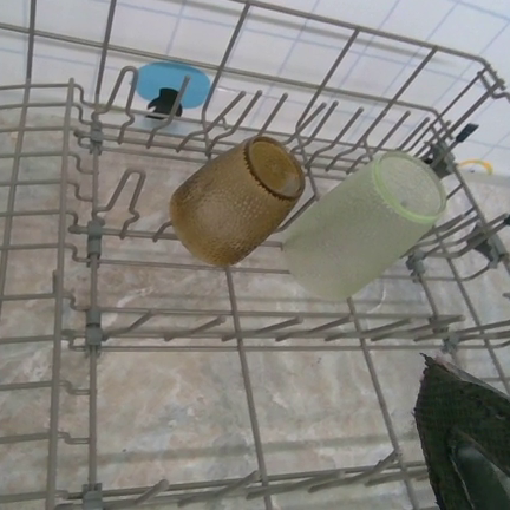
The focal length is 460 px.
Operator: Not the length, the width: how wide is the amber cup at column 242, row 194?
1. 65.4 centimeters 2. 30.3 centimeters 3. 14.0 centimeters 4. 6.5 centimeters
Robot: 4.
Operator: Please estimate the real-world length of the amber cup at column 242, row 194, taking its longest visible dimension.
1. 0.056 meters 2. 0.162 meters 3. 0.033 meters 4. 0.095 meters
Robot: 4.
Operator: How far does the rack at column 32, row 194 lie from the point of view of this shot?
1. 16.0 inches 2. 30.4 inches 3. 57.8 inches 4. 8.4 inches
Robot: 1.
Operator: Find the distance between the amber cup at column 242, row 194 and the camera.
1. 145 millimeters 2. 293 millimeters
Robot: 2.
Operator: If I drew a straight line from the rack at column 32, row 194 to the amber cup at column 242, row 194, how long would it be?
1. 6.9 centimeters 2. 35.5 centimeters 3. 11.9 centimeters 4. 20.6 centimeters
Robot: 4.
